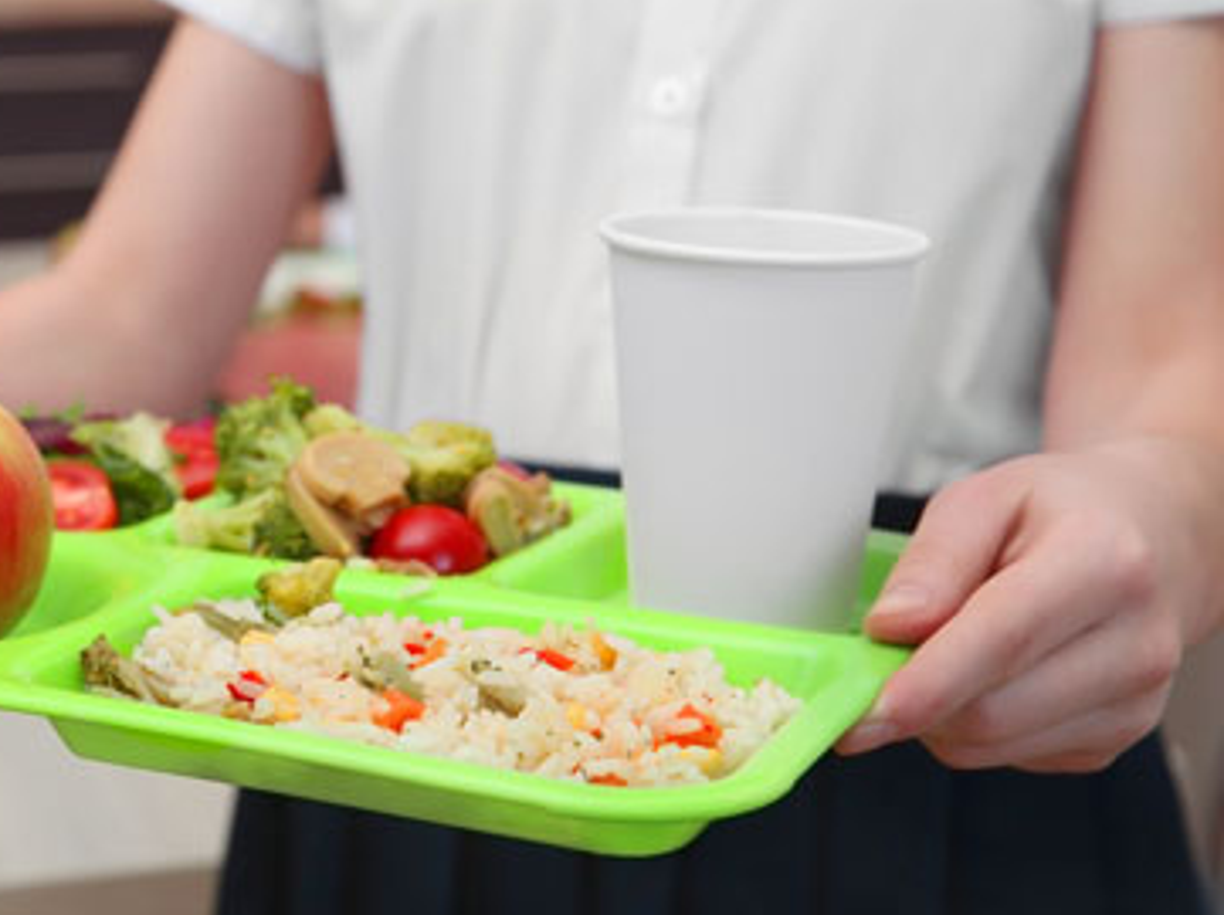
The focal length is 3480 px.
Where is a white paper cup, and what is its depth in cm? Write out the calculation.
Location: (754, 404)
Endpoints: (744, 618), (764, 211)
Span in pixels = sqrt((764 - 744)**2 + (618 - 211)**2) = 407 px
True span ~ 10.0 cm
Depth = focal length * true span / span in pixels = 3480 * 10.0 / 407 = 85.5 cm
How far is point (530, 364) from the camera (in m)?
1.08
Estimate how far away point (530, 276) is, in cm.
108.7
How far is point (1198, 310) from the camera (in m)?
0.96
